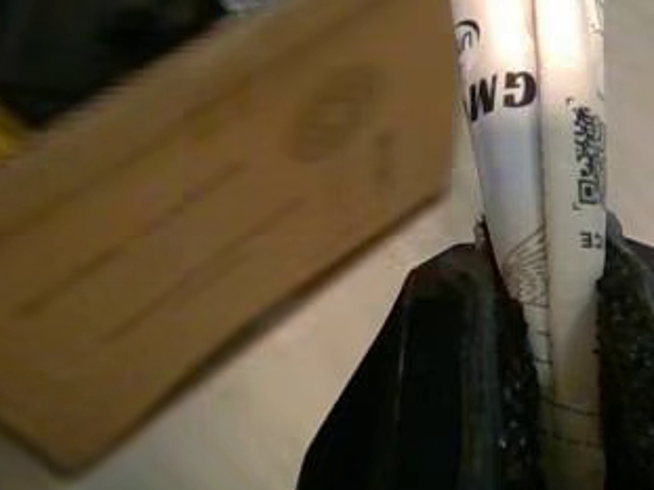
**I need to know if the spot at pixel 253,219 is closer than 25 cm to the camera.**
No.

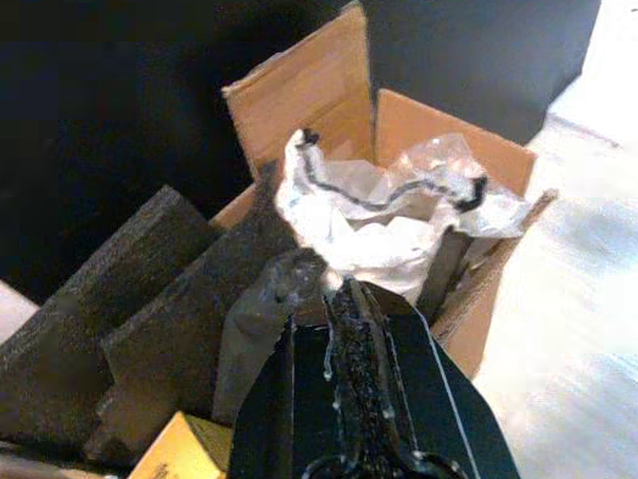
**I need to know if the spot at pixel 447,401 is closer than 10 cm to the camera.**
Yes.

